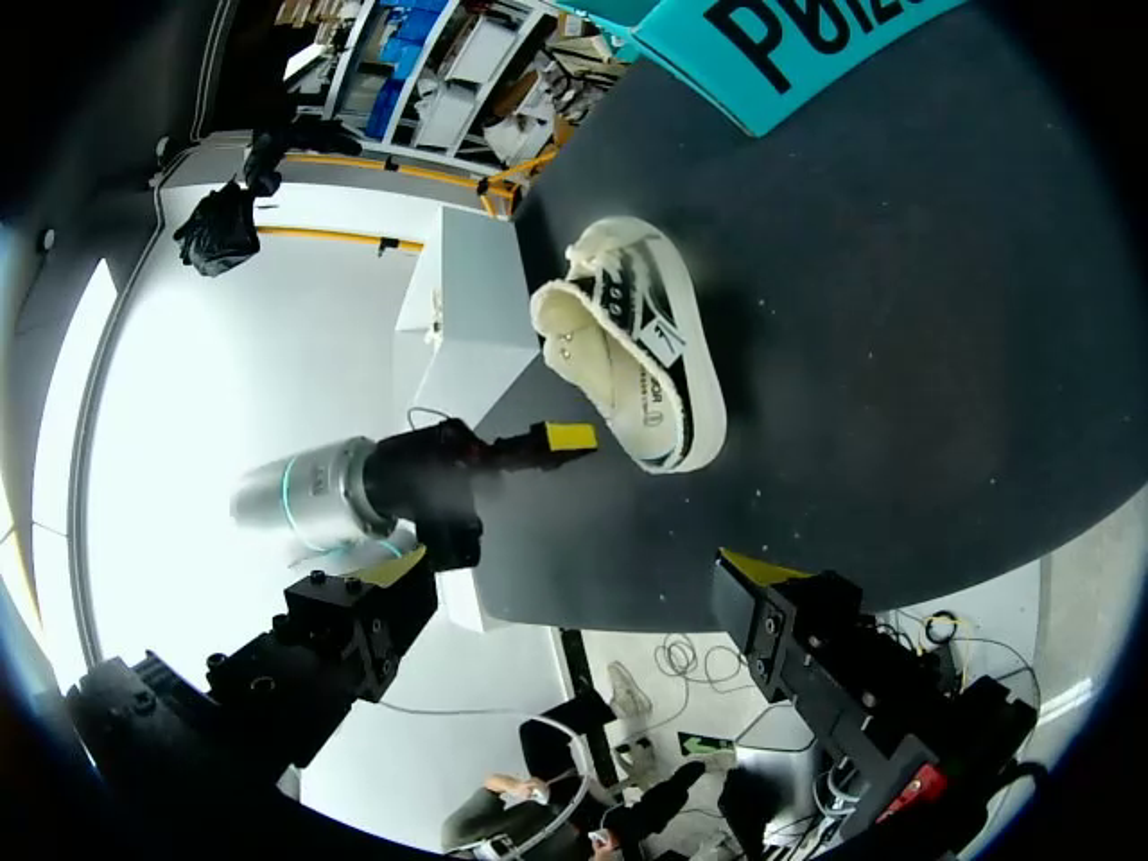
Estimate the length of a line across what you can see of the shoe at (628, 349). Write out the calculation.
True size ≈ 12.4 cm
Edges: (554, 370), (701, 330)
Size in the image = √((701 - 554)² + (370 - 330)²) = 152 px
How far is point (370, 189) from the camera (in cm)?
158.6
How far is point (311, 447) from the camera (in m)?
1.289
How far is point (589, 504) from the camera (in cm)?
42.7
